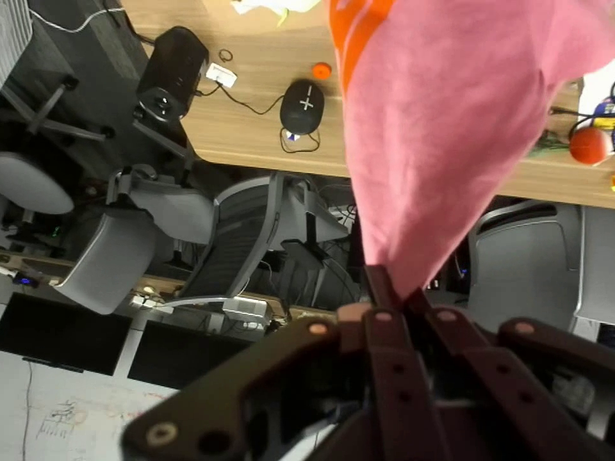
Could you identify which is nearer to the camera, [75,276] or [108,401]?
[75,276]

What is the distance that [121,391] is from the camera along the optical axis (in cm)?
331.4

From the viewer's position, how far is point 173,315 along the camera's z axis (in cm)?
342.9

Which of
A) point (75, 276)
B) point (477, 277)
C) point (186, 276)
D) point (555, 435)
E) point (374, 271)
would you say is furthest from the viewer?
point (186, 276)

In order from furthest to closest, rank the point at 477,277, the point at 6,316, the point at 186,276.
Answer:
the point at 6,316, the point at 186,276, the point at 477,277

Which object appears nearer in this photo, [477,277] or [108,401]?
[477,277]

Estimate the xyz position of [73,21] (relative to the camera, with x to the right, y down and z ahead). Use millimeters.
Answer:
(-1072, -958, 2148)

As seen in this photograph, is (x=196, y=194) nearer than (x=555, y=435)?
No

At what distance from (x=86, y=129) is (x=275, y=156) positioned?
2043 millimetres

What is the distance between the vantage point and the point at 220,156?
1439 millimetres

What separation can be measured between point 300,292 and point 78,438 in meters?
1.845

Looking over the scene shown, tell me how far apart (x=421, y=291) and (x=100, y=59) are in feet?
8.514

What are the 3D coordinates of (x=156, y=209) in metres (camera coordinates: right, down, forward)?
(-0.773, -0.110, 2.401)

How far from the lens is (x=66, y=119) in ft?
9.528

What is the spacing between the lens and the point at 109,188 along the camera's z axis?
2.335 m

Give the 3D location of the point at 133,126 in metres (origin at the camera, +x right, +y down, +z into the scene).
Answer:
(-1.048, -0.628, 2.827)

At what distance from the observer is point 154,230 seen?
2538mm

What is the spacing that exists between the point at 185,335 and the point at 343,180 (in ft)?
5.342

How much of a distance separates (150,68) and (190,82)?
0.086 meters

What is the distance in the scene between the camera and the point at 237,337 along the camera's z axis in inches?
130.93

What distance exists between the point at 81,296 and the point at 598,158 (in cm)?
223.6

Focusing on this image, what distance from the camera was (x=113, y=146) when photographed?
3080 mm

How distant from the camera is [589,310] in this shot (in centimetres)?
133.5
